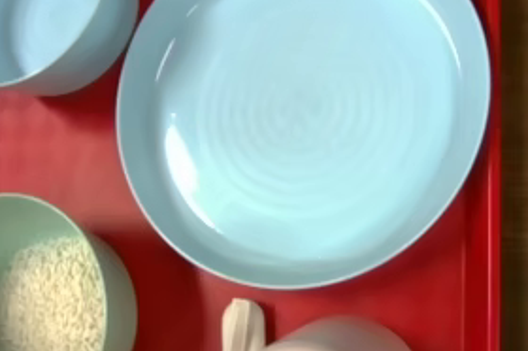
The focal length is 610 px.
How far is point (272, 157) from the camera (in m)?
0.310
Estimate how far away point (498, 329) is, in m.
0.266
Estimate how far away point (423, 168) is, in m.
0.291
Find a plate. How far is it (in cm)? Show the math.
Position in the image: (302, 100)
Opposite edges: (117, 100), (487, 100)
Apparent size = 487 − 117 = 370 px
True size ≈ 18.4 cm
Depth = focal length × true size ÷ apparent size = 610 × 18.4 ÷ 370 = 30.3 cm
